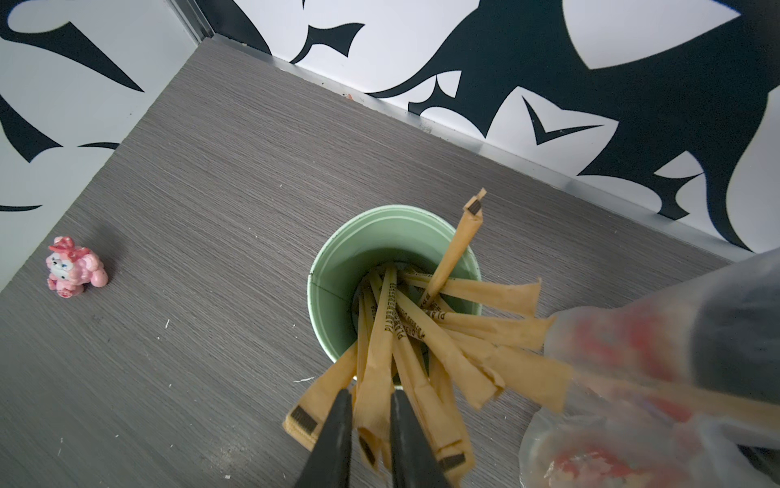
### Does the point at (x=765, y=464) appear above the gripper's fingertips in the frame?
no

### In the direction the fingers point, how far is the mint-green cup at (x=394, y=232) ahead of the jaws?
12.4 cm

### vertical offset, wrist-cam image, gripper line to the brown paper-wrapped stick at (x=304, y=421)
down 1.8 cm

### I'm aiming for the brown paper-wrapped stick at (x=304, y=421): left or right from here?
left

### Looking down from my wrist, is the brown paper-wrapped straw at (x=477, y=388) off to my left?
no

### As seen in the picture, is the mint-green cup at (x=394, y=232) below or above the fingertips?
above

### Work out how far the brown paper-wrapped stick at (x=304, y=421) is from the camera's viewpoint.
10.8 cm

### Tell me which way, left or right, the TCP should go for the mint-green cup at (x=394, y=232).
right

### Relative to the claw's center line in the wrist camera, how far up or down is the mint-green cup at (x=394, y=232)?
up 0.5 cm

